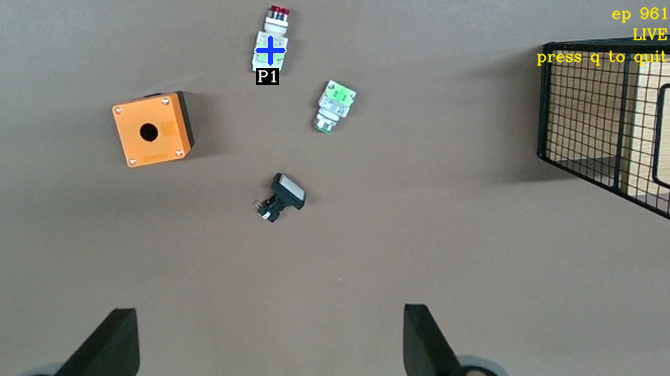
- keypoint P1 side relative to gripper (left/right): Left
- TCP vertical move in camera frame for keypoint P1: Up
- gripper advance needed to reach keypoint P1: 0.403 m
